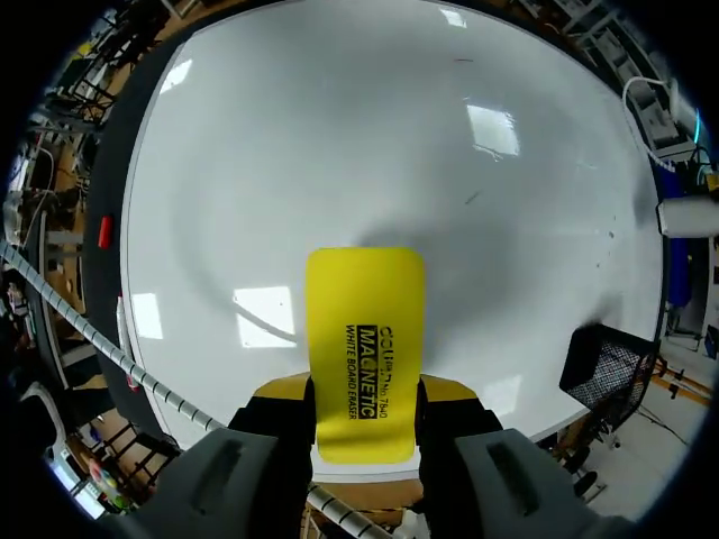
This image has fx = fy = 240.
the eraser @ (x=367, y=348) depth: 88 mm.
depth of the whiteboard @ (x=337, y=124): 153 mm.
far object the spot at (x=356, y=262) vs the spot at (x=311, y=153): The spot at (x=311, y=153).
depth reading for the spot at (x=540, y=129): 155 mm.
